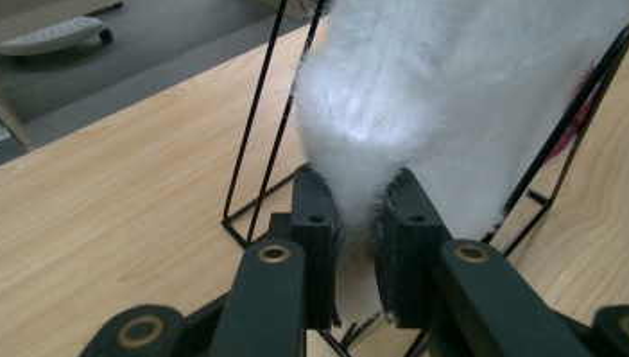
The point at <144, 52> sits 1.56 m from the camera.
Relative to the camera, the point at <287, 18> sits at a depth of 1.72 m.
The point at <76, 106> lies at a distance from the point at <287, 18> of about 0.93 m.
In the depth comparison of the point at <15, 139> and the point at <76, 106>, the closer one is the point at <15, 139>.
